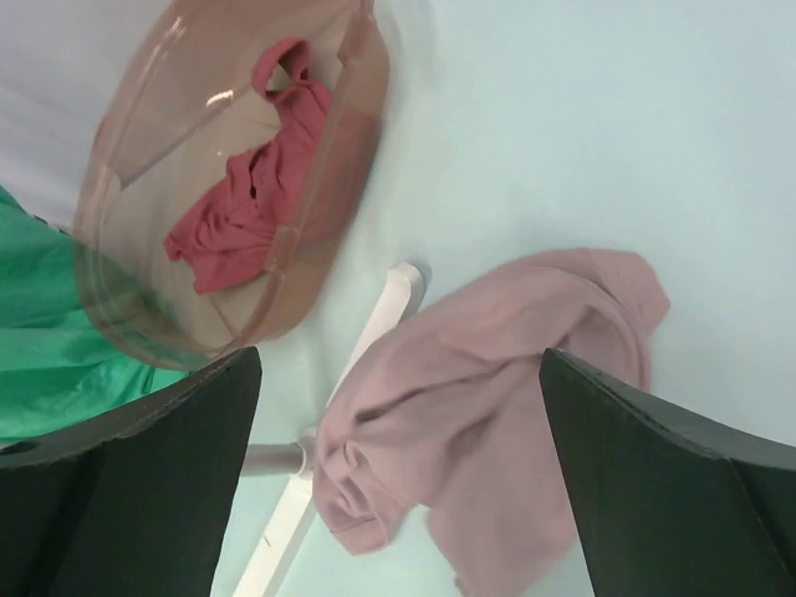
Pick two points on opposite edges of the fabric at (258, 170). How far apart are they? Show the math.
Real size: about 26.9 cm
Opposite edges: (196, 290), (309, 73)
Size in the image = sqrt((309 - 196)^2 + (290 - 73)^2) = 245 px
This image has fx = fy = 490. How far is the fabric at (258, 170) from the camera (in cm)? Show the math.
Depth = focal length * real size / size in the image = 490 * 26.9 / 245 = 53.8 cm
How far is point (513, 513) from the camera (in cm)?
27.5
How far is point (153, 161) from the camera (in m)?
0.600
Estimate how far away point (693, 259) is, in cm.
32.4
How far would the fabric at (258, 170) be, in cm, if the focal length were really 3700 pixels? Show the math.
Depth = focal length * real size / size in the image = 3700 * 26.9 / 245 = 406.2 cm
